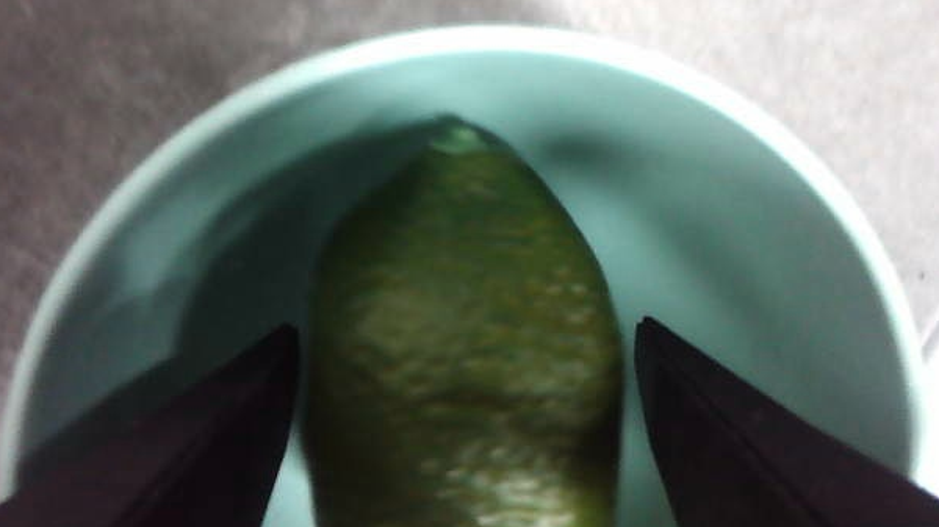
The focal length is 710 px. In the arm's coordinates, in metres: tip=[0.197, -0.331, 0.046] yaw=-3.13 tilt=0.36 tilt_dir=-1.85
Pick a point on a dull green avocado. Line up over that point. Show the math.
Dull green avocado: at (459, 343)
Spot straight below the gripper: (475, 342)
Error right in the image ≈ -0.005 m
Error up in the image ≈ 0.007 m
Image right, in the arm's axes = (cos(yaw), sin(yaw)) = (cos(-3.13), sin(-3.13)) = (-1.000, -0.012)
Image up, in the arm's axes = (-sin(yaw), cos(yaw)) = (0.012, -1.000)
Move = error right × image right + error up × image up = -0.005 × (-1.000, -0.012) + 0.007 × (0.012, -1.000) = (0.005, -0.007) m
Target = tip + move = (0.197, -0.331) + (0.005, -0.007) = (0.202, -0.338) m
Length of the move = √(0.005² + (-0.007)²) = 0.009 m
Lined up before moving (within 0.02 m)? 0.009 < 0.02, so yes
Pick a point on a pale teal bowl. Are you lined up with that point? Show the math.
Pale teal bowl: at (741, 235)
Spot straight below the gripper: (475, 342)
Error right in the image ≈ 0.042 m
Error up in the image ≈ 0.020 m
Image right, in the arm's axes = (cos(yaw), sin(yaw)) = (cos(-3.13), sin(-3.13)) = (-1.000, -0.012)
Image up, in the arm's axes = (-sin(yaw), cos(yaw)) = (0.012, -1.000)
Move = error right × image right + error up × image up = 0.042 × (-1.000, -0.012) + 0.020 × (0.012, -1.000) = (-0.042, -0.021) m
Target = tip + move = (0.197, -0.331) + (-0.042, -0.021) = (0.155, -0.352) m
Length of the move = √((-0.042)² + (-0.021)²) = 0.047 m
Lined up (within 0.02 m)? 0.047 ≥ 0.02, so no
